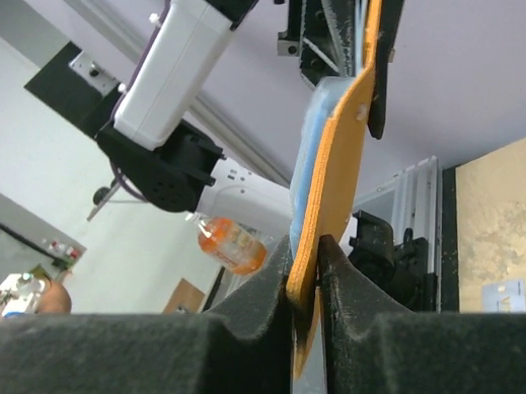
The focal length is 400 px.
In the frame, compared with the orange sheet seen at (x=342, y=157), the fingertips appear lower.
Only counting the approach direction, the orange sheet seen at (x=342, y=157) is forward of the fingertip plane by 1.3 centimeters.
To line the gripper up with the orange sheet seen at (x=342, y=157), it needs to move 1.2 centimeters to the right.
